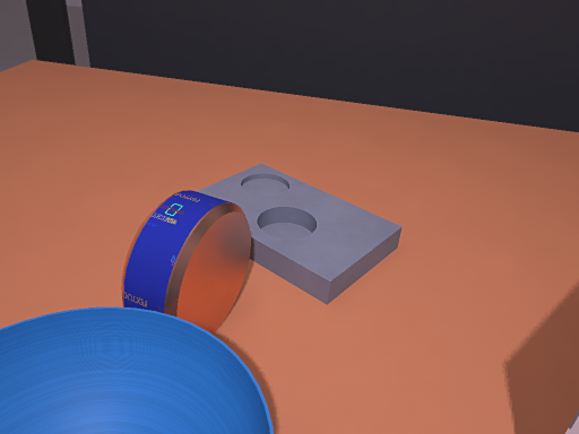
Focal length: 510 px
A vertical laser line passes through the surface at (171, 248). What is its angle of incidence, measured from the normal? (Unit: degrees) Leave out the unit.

38

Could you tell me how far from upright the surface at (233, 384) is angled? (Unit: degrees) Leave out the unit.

15

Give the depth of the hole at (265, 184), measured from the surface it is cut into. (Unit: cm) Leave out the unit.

0.5

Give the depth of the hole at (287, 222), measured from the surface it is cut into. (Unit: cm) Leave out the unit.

1.5

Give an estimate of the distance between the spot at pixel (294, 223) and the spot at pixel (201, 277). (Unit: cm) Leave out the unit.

15.1

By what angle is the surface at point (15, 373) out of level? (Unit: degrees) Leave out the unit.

67

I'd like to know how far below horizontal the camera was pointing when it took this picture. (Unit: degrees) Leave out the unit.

32

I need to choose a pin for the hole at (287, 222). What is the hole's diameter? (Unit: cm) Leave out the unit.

4.5

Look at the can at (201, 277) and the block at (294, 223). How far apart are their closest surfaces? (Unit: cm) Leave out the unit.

3.1

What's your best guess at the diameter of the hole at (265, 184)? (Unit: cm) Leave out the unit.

4.1

